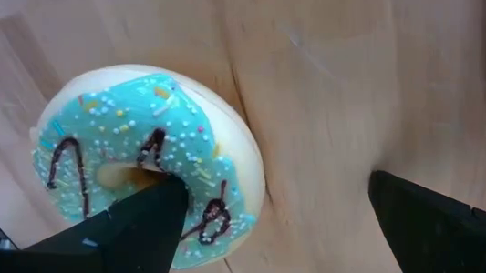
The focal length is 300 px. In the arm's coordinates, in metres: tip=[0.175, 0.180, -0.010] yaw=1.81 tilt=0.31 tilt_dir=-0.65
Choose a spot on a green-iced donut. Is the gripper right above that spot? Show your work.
Green-iced donut: pixel (147, 160)
Going straight down, the gripper lands at: (290, 178)
Gap right in the image ≈ -0.038 m
Gap up in the image ≈ 0.023 m
Image right, in the arm's axes = (cos(yaw), sin(yaw)) = (cos(1.81), sin(1.81)) = (-0.237, 0.972)
Image up, in the arm's axes = (-sin(yaw), cos(yaw)) = (-0.972, -0.237)
Move = gap right × image right + gap up × image up = -0.038 × (-0.237, 0.972) + 0.023 × (-0.972, -0.237) = (-0.013, -0.042) m
New position = tip + move = (0.175, 0.180) + (-0.013, -0.042) = (0.162, 0.138) m
Length of the move = √((-0.013)² + (-0.042)²) = 0.044 m
Lined up (within 0.02 m)? 0.044 ≥ 0.02, so no
